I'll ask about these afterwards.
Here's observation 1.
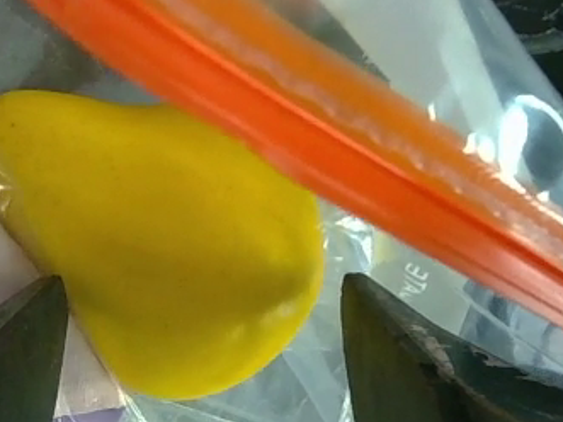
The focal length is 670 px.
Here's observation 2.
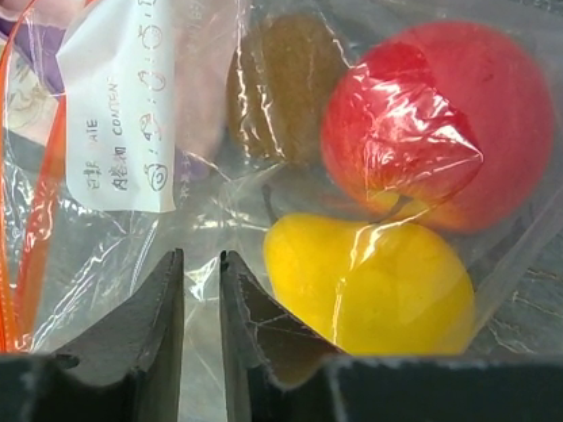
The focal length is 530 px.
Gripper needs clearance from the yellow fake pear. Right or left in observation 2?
left

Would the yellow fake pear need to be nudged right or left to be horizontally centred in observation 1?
right

